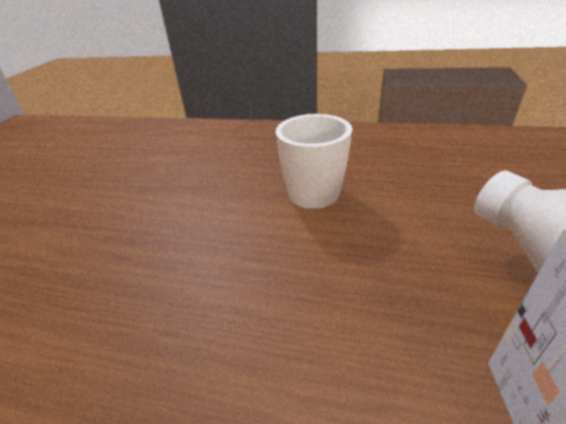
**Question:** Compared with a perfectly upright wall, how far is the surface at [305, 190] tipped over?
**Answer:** approx. 9°

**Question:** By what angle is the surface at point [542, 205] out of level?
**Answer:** approx. 46°

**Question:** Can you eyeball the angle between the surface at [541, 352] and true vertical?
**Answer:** approx. 0°

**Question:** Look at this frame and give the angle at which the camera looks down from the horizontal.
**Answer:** approx. 37°

